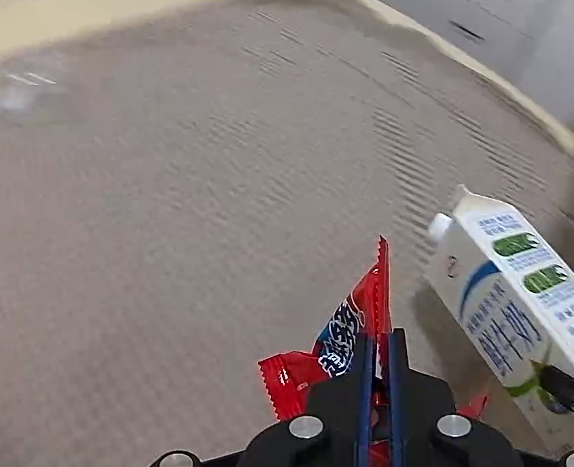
From where this photo was taken, how far away is the spot at pixel (495,313)? -> The spot at pixel (495,313) sits about 0.30 metres away.
From where this photo was taken, how far away is the spot at pixel (343,219)? -> The spot at pixel (343,219) sits about 0.44 metres away.
From where this photo was taken, how far away is the spot at pixel (198,148)? -> The spot at pixel (198,148) sits about 0.47 metres away.
From where this photo was taken, how far away is the spot at pixel (552,325)? -> The spot at pixel (552,325) sits about 0.25 metres away.
From where this photo was taken, how far away is the spot at pixel (538,291)? -> The spot at pixel (538,291) sits about 0.27 metres away.
From where this photo was taken, how far away is the spot at pixel (542,254)? -> The spot at pixel (542,254) sits about 0.30 metres away.
